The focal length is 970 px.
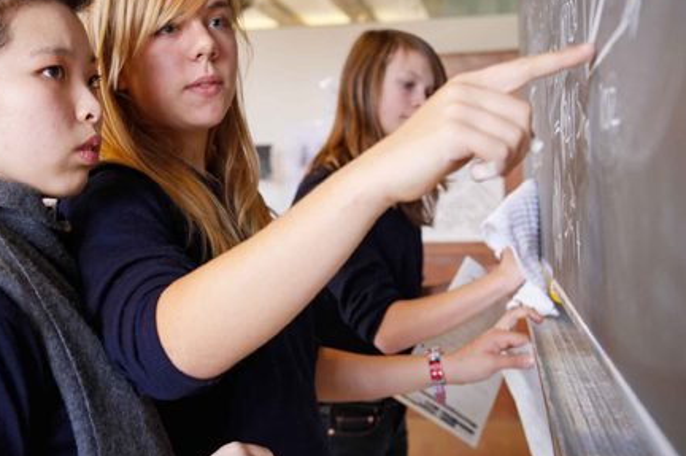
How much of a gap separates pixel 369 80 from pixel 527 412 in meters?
0.76

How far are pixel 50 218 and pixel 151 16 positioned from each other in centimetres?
28

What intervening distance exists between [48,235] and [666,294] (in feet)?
1.97

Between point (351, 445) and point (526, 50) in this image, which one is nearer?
point (351, 445)

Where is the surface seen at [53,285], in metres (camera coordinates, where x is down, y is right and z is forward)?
(0.05, -0.26, 0.86)

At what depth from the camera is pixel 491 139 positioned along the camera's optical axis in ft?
2.05

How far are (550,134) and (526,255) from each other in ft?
0.81

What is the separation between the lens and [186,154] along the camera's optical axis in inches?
46.9

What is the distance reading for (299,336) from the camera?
1.17 metres

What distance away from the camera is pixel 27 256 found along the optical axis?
866mm

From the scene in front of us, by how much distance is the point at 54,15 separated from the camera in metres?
0.90

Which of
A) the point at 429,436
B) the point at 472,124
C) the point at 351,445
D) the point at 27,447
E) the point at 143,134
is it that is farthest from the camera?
the point at 429,436

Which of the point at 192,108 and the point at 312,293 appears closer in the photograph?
the point at 312,293

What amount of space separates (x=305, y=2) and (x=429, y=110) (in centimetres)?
564

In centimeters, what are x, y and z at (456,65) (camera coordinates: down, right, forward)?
(-92, 65, 553)

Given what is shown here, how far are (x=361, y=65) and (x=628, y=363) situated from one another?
4.88ft

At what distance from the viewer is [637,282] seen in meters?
0.62

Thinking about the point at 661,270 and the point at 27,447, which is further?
the point at 27,447

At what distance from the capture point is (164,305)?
2.54ft

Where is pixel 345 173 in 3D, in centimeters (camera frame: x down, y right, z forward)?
(-4, 0, 68)

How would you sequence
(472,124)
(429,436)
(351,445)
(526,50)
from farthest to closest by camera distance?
(429,436) → (526,50) → (351,445) → (472,124)

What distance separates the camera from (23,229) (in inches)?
35.3

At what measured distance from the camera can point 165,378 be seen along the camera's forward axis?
2.61ft
